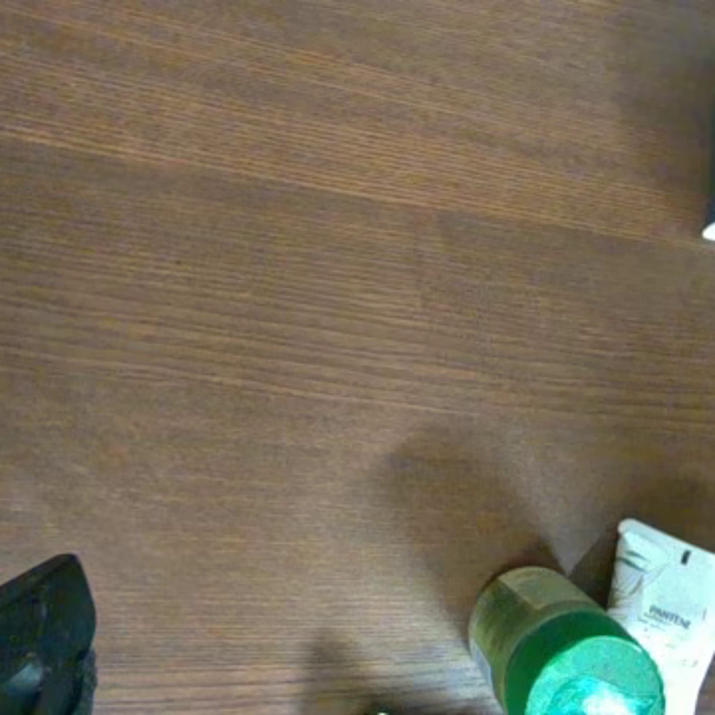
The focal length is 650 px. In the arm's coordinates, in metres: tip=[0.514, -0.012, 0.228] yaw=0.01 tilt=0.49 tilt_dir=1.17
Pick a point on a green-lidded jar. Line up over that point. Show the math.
Green-lidded jar: pixel (565, 666)
Going straight down, the gripper lands at: (315, 418)
Gap right in the image: about 0.100 m
Gap up in the image: about -0.099 m
Image right, in the arm's axes = (cos(yaw), sin(yaw)) = (cos(0.01), sin(0.01)) = (1.000, 0.010)
Image up, in the arm's axes = (-sin(yaw), cos(yaw)) = (-0.010, 1.000)
Move = gap right * image right + gap up * image up = 0.100 * (1.000, 0.010) + (-0.099) * (-0.010, 1.000) = (0.101, -0.098) m
Target = tip + move = (0.514, -0.012) + (0.101, -0.098) = (0.615, -0.110) m
Length of the move = sqrt(0.101^2 + (-0.098)^2) = 0.141 m
Lined up already (within 0.02 m)? 0.141 >= 0.02, so no
